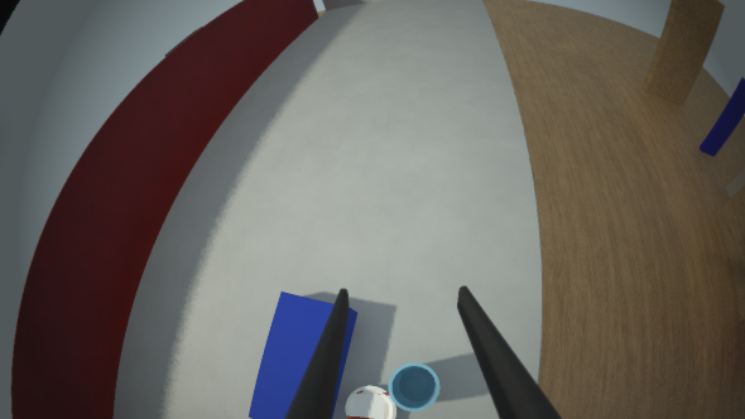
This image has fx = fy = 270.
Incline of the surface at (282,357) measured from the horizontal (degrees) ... 0
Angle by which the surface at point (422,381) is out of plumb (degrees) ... 90
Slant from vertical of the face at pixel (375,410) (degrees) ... 90
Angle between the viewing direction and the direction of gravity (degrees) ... 36
